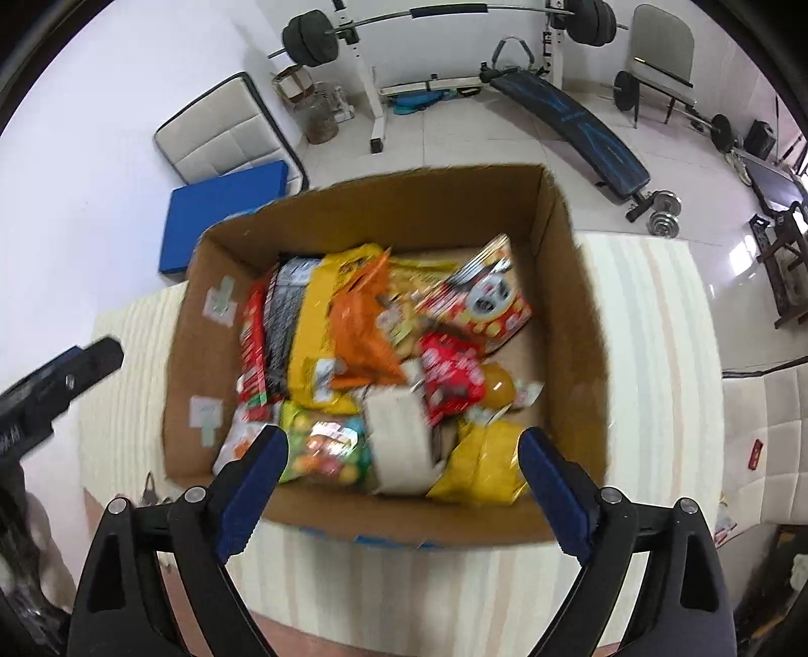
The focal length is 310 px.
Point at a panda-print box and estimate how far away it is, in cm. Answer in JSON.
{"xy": [485, 298], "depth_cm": 21.6}
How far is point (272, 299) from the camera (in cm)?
29.0
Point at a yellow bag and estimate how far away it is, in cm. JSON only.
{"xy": [313, 323], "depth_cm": 27.2}
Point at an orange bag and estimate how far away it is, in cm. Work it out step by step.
Location: (363, 328)
Edges: (359, 269), (368, 384)
Span in the image = √((368 - 359)² + (384 - 269)²) = 115 px
True span ≈ 8.8 cm
Distance = focal length · true span / span in the image = 310 · 8.8 / 115 = 23.7 cm
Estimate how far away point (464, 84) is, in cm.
126.0
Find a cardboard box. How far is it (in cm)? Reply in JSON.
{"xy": [570, 283], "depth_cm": 18.2}
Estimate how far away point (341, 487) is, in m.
0.256
